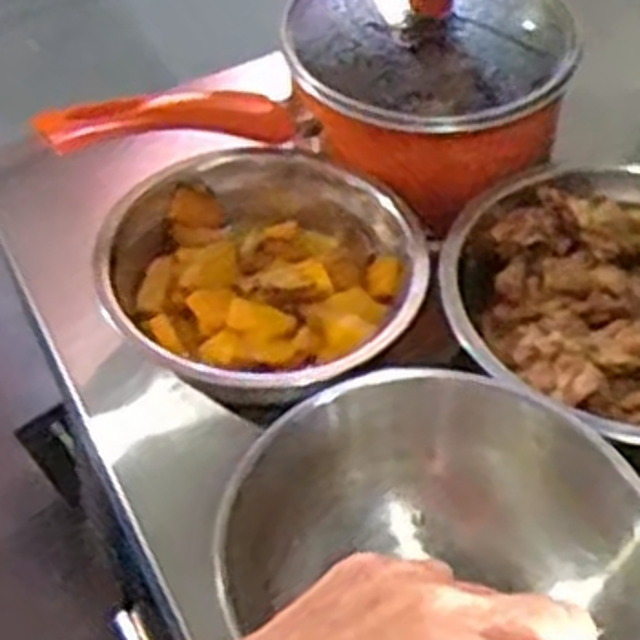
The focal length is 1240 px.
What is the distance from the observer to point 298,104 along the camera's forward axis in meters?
0.75

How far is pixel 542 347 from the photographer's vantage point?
63.8 centimetres

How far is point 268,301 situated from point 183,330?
1.99 inches

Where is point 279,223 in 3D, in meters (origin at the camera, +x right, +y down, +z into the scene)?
(-0.024, -0.057, 0.728)

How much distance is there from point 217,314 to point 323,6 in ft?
0.66

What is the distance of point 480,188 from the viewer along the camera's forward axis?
0.70 m

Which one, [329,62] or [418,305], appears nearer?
[418,305]

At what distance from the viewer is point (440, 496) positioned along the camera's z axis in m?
0.58

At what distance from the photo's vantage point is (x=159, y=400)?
71.72 inches

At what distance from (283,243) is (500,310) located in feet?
0.41

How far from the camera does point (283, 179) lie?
2.407 ft

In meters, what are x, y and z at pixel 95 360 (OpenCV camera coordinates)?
(-0.334, 0.060, 1.835)

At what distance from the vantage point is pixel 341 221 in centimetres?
72.8

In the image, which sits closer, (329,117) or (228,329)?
(228,329)

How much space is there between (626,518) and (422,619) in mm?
174

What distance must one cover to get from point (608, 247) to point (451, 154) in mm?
96

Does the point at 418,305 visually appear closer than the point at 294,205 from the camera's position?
Yes

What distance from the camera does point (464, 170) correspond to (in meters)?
0.69

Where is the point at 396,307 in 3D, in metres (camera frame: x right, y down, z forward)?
(0.039, -0.007, 0.656)

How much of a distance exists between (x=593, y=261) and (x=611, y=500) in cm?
20.3

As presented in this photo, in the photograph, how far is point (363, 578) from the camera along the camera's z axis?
1.279 feet
